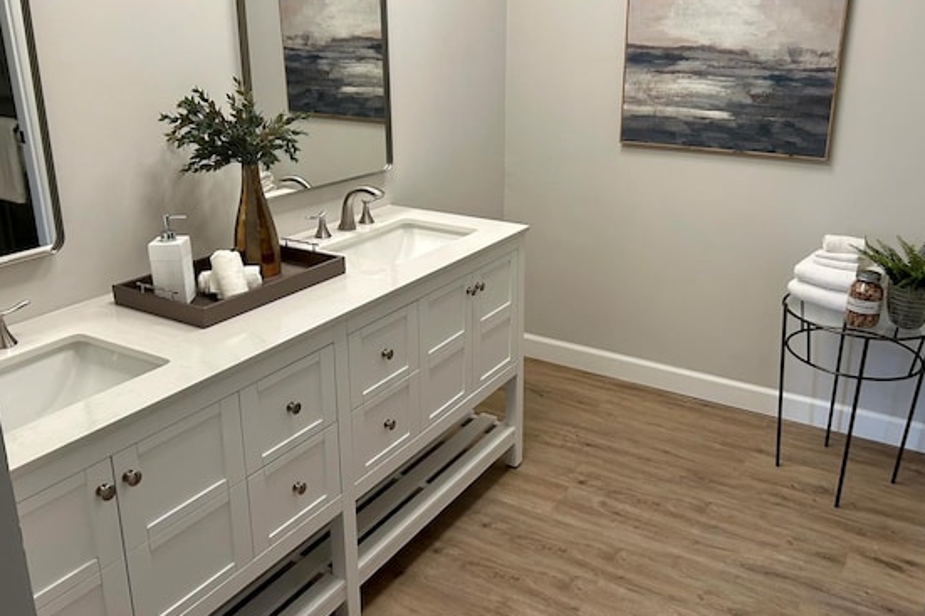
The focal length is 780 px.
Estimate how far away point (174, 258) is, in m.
1.732
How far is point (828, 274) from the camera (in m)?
2.455
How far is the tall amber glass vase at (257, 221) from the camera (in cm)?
192.3
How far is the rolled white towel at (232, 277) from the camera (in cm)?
176.9
